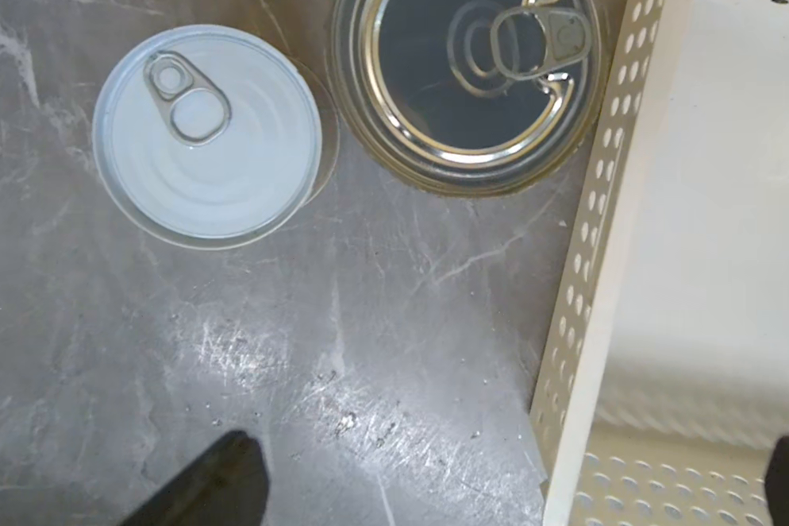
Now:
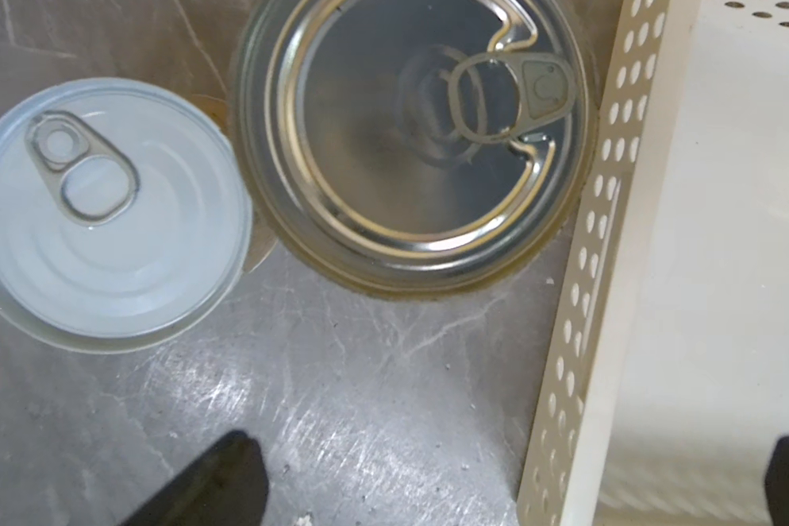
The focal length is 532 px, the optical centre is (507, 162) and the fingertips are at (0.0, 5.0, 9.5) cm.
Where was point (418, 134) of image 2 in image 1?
[465, 70]
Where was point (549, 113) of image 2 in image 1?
[570, 56]
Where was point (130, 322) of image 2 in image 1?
[222, 226]
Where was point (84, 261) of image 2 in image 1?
[187, 175]
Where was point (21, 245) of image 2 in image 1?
[138, 159]
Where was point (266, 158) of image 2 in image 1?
[350, 82]
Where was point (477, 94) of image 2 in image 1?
[512, 39]
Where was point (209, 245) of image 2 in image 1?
[286, 165]
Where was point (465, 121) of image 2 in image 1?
[502, 61]
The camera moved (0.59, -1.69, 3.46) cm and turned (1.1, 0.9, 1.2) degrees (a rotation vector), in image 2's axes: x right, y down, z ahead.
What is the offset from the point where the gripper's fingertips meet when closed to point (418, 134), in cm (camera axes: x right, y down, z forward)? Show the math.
In image 1: (465, 70)
Lens distortion: small, but non-square pixels can throw off triangulation
Depth by eye ≈ 12.9 cm
Right of the camera = (x - centre x) · depth / focal length = (418 - 507) · 12.9 / 532 = -2.2 cm
Down from the camera = (y - centre y) · depth / focal length = (134 - 162) · 12.9 / 532 = -0.7 cm
From the fingertips = (right, down, depth) - fingertips = (-2.2, -0.7, 12.9) - (0.0, 5.0, 9.5) = (-2.2, -5.7, 3.4) cm
Would the fingertips close on that exact spot? no
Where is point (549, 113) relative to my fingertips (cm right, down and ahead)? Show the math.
In image 1: (570, 56)
Lens distortion: small, but non-square pixels can throw off triangulation
Depth by eye ≈ 13.4 cm
Right of the camera = (x - centre x) · depth / focal length = (549 - 507) · 13.4 / 532 = 1.1 cm
Down from the camera = (y - centre y) · depth / focal length = (113 - 162) · 13.4 / 532 = -1.2 cm
From the fingertips = (right, down, depth) - fingertips = (1.1, -1.2, 13.4) - (0.0, 5.0, 9.5) = (1.1, -6.2, 3.9) cm
Would the fingertips close on that exact spot? no
